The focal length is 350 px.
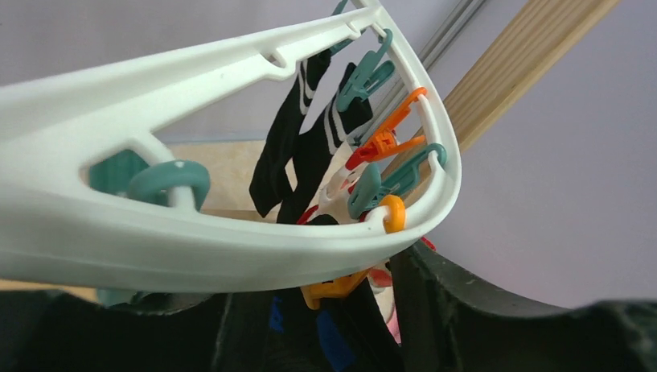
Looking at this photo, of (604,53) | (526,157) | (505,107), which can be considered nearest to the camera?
(505,107)

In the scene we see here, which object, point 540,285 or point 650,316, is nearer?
point 650,316

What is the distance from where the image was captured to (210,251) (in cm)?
7.2

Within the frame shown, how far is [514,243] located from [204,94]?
2.160 feet

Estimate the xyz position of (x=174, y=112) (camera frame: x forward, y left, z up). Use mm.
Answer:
(88, 39, 19)

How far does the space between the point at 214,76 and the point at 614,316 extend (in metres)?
0.102

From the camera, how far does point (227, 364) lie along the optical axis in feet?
0.270

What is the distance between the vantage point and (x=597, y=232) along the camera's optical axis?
521 millimetres

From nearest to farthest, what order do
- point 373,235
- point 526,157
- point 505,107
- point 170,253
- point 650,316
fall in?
point 650,316, point 170,253, point 373,235, point 505,107, point 526,157

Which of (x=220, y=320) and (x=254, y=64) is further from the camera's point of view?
(x=254, y=64)

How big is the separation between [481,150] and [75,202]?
68.4cm

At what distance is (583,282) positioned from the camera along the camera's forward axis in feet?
1.780

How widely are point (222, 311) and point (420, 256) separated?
0.190 feet

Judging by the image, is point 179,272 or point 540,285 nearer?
point 179,272

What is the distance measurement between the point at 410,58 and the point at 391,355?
0.180 meters

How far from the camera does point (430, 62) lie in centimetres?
70.7

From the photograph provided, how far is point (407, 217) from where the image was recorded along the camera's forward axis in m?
0.119

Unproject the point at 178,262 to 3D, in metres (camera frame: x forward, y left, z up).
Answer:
(0.072, 0.031, -0.016)

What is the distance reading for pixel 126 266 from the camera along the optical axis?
0.068 m

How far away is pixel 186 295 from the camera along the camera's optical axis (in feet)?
0.246

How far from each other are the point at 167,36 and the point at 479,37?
0.528m

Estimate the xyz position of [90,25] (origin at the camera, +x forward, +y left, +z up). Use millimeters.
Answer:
(419, 287, 193)

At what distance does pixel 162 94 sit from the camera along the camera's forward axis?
88mm
